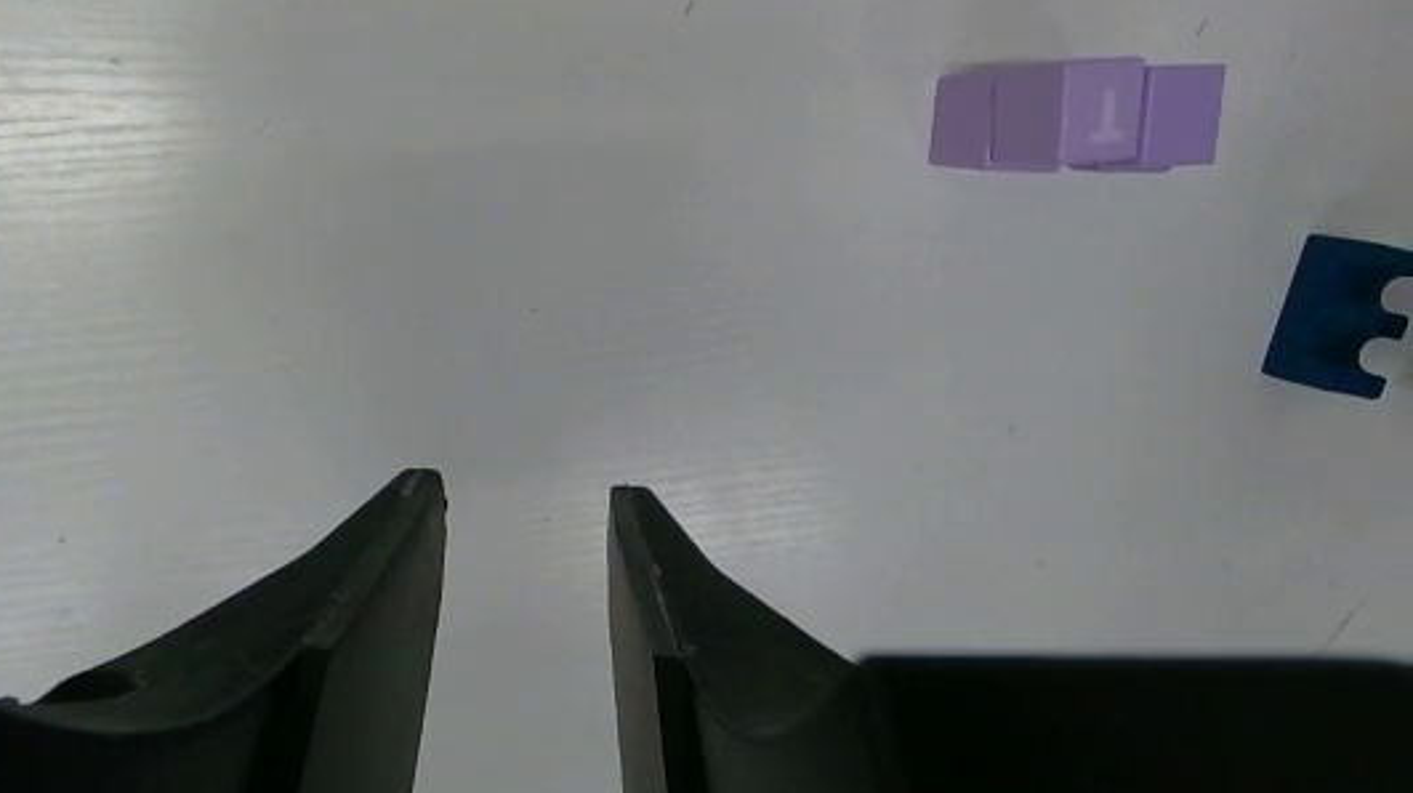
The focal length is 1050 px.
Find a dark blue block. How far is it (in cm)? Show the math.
Location: (1334, 307)
Opposite edges: (1321, 386), (1369, 243)
Size in the image = √((1369 − 1321)² + (386 − 243)²) = 151 px
Real size ≈ 5.9 cm
Depth = focal length × real size ÷ size in the image = 1050 × 5.9 ÷ 151 = 41.0 cm
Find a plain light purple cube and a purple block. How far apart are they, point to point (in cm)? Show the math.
Plain light purple cube: pixel (1060, 113), depth ≈ 30.2 cm
Purple block: pixel (961, 145), depth ≈ 34.4 cm
Offset across the image ≈ 1.3 cm
Depth offset = 34.4 − 30.2 = 4.2 cm
Straight-line distance = √(offset across the image² + depth offset²) = √(1.3² + 4.2²) = 4.4 cm
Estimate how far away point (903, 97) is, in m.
0.350
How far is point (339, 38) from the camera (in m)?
0.293
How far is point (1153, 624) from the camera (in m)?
0.448
